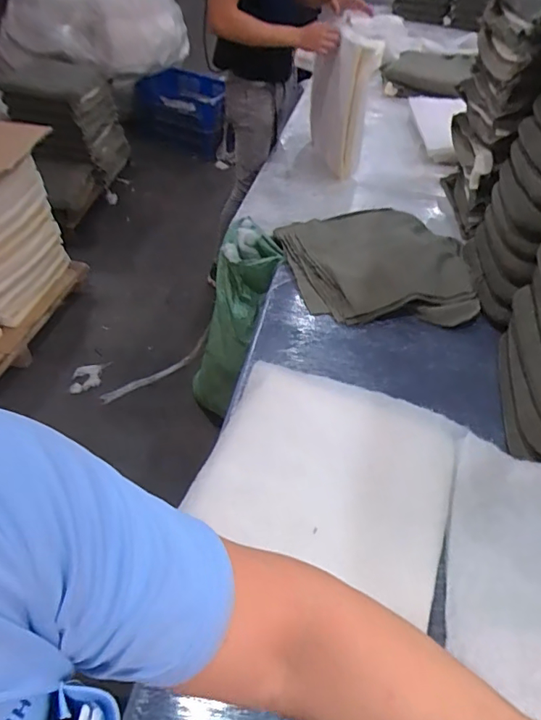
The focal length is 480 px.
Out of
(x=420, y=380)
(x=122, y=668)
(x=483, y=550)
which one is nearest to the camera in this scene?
(x=122, y=668)

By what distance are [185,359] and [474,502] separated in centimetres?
131.1

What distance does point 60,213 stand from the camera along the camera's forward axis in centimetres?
244.3

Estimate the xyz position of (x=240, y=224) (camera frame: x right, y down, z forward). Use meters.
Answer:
(-0.098, -0.441, 1.558)

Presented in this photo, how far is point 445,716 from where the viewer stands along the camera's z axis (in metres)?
0.32

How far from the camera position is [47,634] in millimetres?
223

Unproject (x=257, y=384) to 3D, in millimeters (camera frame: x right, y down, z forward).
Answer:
(-27, 50, 985)

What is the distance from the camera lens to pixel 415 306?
128.1 centimetres

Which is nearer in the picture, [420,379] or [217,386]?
[420,379]

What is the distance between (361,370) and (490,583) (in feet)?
1.72

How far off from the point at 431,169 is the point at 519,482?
1.54 meters

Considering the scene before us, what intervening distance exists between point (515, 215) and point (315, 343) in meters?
0.62

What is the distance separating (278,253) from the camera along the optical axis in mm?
1446

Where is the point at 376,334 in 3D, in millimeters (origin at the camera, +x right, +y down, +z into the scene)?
(274, -66, 1239)

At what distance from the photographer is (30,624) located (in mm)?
212

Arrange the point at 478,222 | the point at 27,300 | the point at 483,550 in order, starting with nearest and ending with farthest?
the point at 483,550 → the point at 478,222 → the point at 27,300

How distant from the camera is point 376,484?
880 millimetres

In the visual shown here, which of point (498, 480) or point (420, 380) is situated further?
point (420, 380)

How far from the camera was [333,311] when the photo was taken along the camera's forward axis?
50.17 inches

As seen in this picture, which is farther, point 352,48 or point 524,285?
point 352,48

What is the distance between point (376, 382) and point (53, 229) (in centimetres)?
159.6

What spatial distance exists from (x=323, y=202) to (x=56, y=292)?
1.15 m

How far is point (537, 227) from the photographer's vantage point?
3.706 ft
